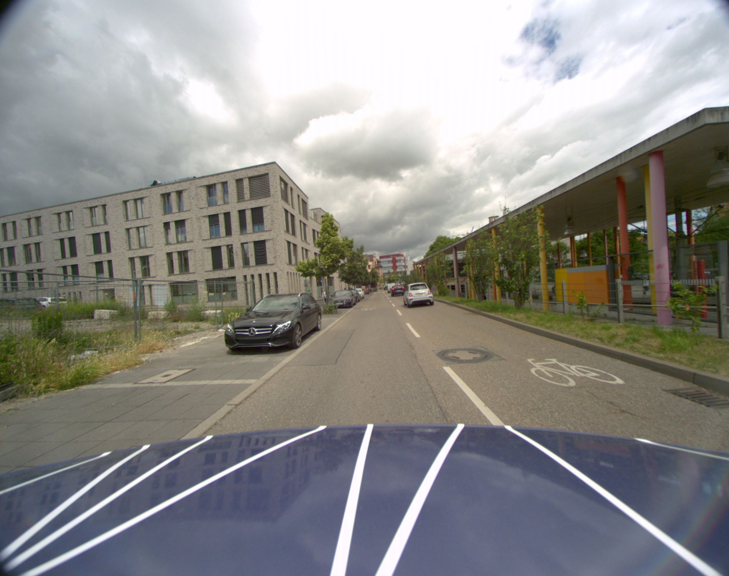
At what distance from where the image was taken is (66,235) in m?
34.2

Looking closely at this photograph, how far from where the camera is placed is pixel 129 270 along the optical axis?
31888mm

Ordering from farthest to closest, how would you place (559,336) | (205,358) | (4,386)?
1. (205,358)
2. (559,336)
3. (4,386)

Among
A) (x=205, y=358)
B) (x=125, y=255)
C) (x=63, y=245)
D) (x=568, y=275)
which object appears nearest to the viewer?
(x=205, y=358)

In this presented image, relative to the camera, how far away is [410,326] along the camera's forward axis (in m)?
10.6

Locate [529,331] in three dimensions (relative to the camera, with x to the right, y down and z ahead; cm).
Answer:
(456, 122, 729)

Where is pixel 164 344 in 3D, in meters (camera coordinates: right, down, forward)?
(-5.67, 1.61, 7.70)

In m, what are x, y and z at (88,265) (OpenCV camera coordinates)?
(-33.57, -2.77, 33.45)

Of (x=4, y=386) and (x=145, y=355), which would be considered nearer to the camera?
(x=4, y=386)

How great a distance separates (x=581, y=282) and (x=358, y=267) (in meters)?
24.5

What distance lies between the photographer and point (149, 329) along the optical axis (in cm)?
1207

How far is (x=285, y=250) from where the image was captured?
2745 centimetres

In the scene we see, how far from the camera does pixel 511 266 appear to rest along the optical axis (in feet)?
32.7

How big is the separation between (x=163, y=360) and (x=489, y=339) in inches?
341

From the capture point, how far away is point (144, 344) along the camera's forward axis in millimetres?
7535

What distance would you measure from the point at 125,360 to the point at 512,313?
466 inches

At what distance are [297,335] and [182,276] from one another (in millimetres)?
29394

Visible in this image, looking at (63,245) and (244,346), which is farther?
(63,245)

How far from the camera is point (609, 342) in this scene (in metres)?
5.56

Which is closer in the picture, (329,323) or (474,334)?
(474,334)

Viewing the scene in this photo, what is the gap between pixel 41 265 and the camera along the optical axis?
35525 mm

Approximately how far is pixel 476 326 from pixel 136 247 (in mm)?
37890

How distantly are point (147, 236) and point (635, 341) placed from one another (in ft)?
132
